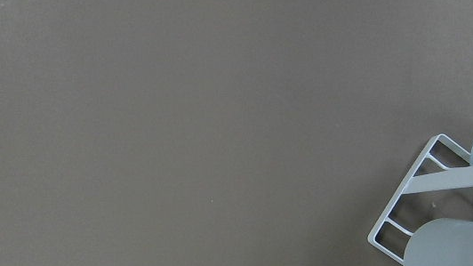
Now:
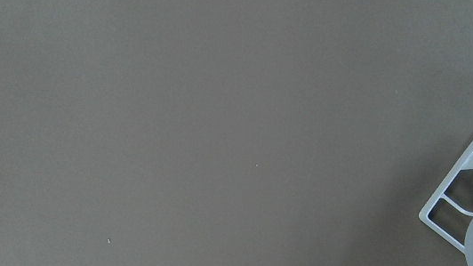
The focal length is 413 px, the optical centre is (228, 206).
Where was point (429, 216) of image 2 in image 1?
[377, 239]
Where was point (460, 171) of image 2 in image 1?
[402, 195]
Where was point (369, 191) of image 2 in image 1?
[319, 219]
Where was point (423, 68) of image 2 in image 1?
[361, 104]
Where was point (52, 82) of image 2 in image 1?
[15, 134]
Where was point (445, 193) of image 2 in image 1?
[389, 216]
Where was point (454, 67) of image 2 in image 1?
[389, 100]
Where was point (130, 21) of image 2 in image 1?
[86, 75]
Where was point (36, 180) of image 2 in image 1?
[2, 227]
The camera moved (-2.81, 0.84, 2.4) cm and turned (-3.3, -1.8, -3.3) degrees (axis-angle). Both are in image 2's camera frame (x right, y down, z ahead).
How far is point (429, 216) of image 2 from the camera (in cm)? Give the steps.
Same point in image 1: (377, 239)
Lens distortion: small
Without the rotation = (377, 239) rotated by (3.3, 1.8, 3.3) degrees = (390, 224)
Parallax in x = 390 - 429 = -39 px
Pixels from centre = 390 - 228 = 162 px
Depth = (focal length * move right - pixels from centre * move ahead) / parallax = (413 * (-2.81) - 162 * 2.4) / (-39) = (-1160.53 - 388.8) / (-39) = -1549.33 / (-39) = 39.7 cm
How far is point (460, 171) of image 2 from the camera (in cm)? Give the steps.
Same point in image 1: (402, 195)
Lens distortion: small
Without the rotation = (402, 195) rotated by (3.3, 1.8, 3.3) degrees = (419, 181)
Parallax in x = 419 - 460 = -41 px
Pixels from centre = 419 - 228 = 191 px
Depth = (focal length * move right - pixels from centre * move ahead) / parallax = (413 * (-2.81) - 191 * 2.4) / (-41) = (-1160.53 - 458.4) / (-41) = -1618.93 / (-41) = 39.5 cm
